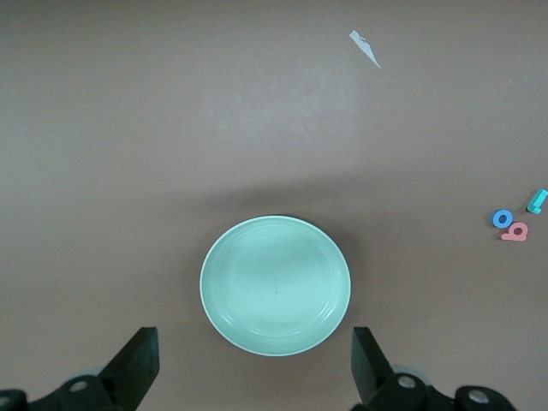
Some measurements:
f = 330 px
Relative to the camera, the green plate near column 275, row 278 sits at a depth of 45.3 centimetres.
Centering the tool tip on the green plate calls for a sideways translation of 0.8 centimetres right.
